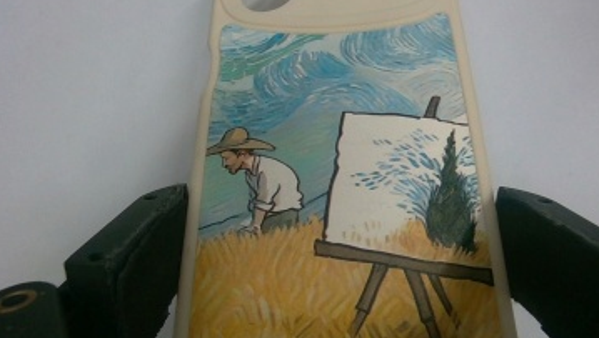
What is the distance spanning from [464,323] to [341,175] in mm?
40

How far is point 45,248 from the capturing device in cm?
13.0

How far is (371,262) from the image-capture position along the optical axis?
0.076 metres

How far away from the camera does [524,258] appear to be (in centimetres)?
7.5

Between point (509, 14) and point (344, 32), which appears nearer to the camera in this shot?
point (344, 32)

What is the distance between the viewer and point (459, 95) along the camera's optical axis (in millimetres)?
92

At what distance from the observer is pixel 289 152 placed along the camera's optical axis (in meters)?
0.086

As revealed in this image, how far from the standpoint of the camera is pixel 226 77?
9.8cm

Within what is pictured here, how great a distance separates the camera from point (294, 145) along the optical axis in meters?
0.087

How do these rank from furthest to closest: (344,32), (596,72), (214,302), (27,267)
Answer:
(596,72) → (27,267) → (344,32) → (214,302)

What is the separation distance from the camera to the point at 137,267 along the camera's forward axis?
6.5 cm

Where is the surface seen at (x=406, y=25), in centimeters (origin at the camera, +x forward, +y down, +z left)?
(10.2, -4.0, -3.0)

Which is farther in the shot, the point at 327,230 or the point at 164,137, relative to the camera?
the point at 164,137

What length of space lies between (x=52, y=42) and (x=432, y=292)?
180mm

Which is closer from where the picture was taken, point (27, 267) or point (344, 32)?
point (344, 32)

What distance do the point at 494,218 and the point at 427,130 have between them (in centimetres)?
2.5

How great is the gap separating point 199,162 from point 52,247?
0.270 feet

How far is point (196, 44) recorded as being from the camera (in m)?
0.159

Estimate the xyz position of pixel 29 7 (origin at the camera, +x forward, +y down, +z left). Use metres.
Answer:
(0.168, -0.073, 0.122)

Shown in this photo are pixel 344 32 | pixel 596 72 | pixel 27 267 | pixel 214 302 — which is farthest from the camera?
pixel 596 72

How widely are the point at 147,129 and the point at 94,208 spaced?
3.6 centimetres

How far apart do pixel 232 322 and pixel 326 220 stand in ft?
0.094

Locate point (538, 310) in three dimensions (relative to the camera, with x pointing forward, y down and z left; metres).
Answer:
(0.072, 0.029, -0.049)
